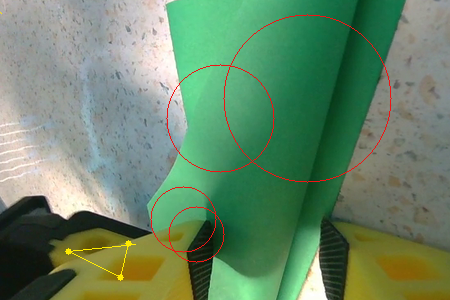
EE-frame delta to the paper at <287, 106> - 0.4 cm right; 4.1 cm up; 0.0 cm forward.
